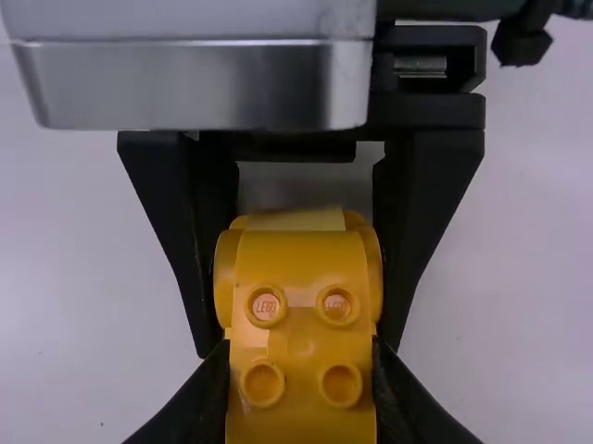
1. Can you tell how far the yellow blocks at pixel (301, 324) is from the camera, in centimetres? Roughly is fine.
Around 8 centimetres
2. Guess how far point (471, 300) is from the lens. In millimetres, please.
Around 142 millimetres
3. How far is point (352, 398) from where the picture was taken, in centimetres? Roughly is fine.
Around 8 centimetres
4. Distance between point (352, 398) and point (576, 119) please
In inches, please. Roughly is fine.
Around 7 inches
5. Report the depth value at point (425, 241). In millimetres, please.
Around 100 millimetres
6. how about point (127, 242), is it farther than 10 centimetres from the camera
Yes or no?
Yes
